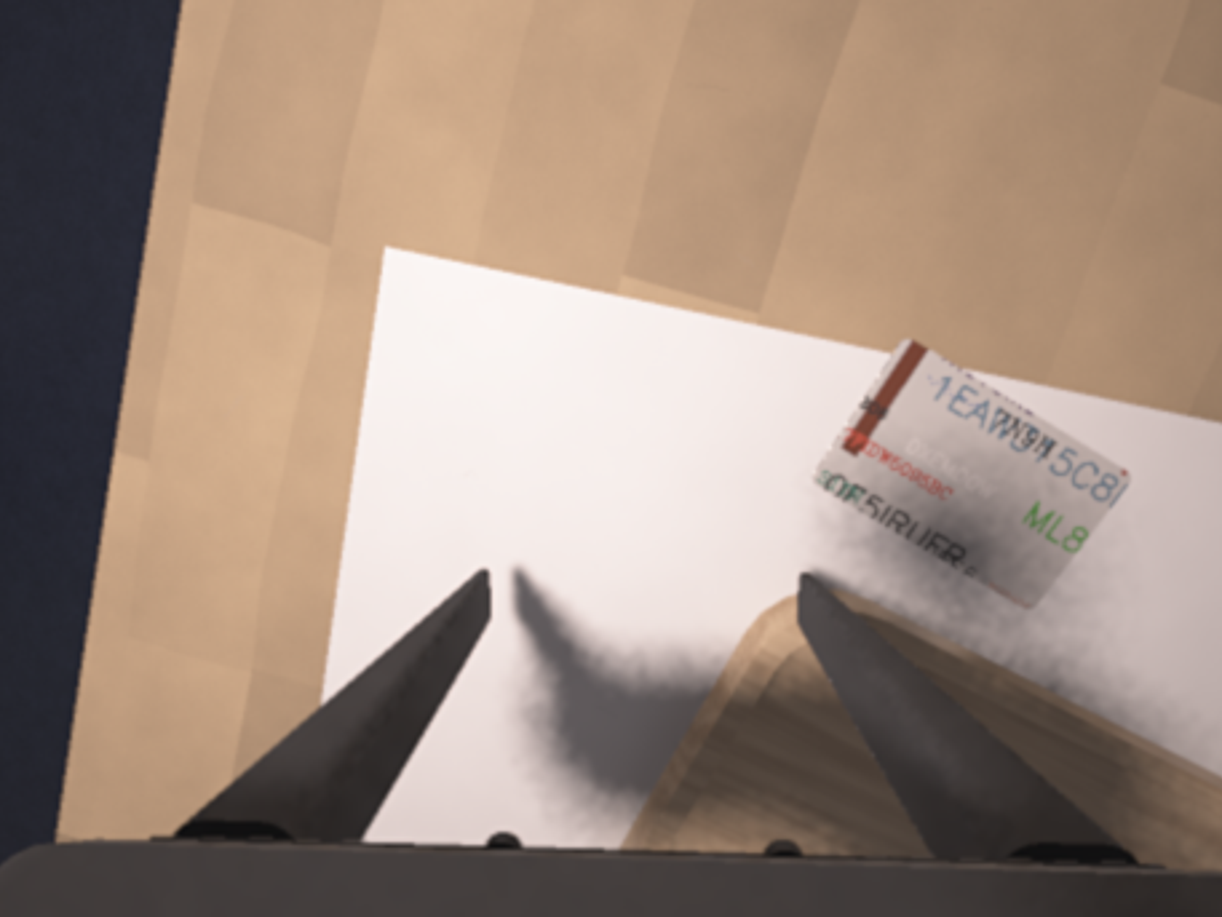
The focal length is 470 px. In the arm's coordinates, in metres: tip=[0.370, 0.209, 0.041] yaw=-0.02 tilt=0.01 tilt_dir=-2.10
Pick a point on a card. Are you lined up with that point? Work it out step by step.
Card: pixel (969, 474)
Going straight down, the gripper lands at: (643, 573)
Gap right in the image ≈ 0.103 m
Gap up in the image ≈ 0.036 m
Image right, in the arm's axes = (cos(yaw), sin(yaw)) = (cos(-0.02), sin(-0.02)) = (1.000, -0.020)
Image up, in the arm's axes = (-sin(yaw), cos(yaw)) = (0.020, 1.000)
Move = gap right × image right + gap up × image up = 0.103 × (1.000, -0.020) + 0.036 × (0.020, 1.000) = (0.104, 0.034) m
New position = tip + move = (0.370, 0.209) + (0.104, 0.034) = (0.474, 0.243) m
Distance to move = √(0.104² + 0.034²) = 0.109 m
Lined up (within 0.02 m)? 0.109 ≥ 0.02, so no
